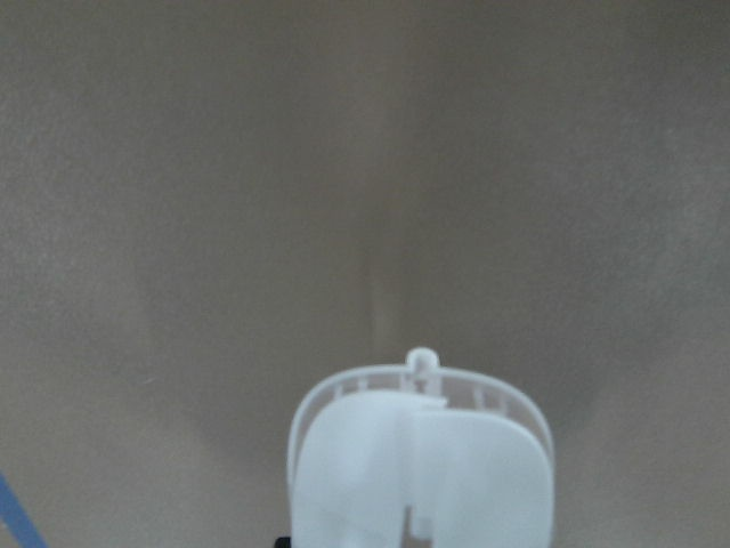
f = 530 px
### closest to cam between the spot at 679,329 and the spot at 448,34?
the spot at 448,34

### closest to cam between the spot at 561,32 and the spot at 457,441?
the spot at 561,32

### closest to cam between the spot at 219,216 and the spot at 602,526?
the spot at 219,216

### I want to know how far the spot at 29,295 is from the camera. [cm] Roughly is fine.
15 centimeters

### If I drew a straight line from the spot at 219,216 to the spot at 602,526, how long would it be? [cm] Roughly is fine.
19 centimeters

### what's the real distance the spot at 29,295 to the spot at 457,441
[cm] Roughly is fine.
12 centimeters

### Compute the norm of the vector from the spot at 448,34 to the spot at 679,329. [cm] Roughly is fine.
11 centimeters

